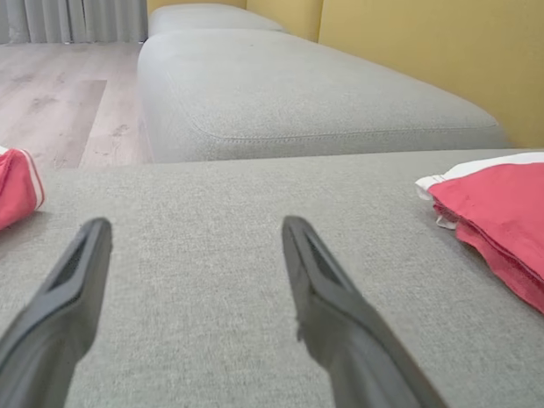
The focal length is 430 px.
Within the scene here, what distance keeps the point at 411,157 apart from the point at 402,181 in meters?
0.084

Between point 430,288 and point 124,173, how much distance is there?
0.281 m

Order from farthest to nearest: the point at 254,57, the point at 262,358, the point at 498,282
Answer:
the point at 254,57, the point at 498,282, the point at 262,358

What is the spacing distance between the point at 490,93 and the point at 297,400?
0.851m

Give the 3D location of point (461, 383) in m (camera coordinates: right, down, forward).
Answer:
(0.087, 0.084, 0.218)

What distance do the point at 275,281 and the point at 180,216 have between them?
99 millimetres

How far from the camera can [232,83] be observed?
0.795 metres

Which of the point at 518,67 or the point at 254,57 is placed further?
the point at 254,57

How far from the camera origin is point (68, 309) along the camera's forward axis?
0.071m

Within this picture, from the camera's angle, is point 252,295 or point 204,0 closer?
point 252,295

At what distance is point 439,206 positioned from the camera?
33.3cm

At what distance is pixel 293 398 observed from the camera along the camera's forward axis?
0.198 metres

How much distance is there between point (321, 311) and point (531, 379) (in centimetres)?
19.1

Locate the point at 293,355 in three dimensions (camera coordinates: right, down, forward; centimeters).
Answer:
(1.0, 7.5, 21.8)

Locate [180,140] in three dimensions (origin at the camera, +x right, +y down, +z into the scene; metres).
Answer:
(-0.152, -0.105, 0.698)

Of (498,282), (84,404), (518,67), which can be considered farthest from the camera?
(518,67)

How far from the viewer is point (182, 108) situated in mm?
755

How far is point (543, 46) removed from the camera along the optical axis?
2.557ft

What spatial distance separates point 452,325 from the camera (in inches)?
9.82

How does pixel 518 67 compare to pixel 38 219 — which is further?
pixel 518 67

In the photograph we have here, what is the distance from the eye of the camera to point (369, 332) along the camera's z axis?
0.253 feet

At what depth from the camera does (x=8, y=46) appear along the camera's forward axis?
117.18 inches

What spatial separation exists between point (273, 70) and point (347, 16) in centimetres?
72.4
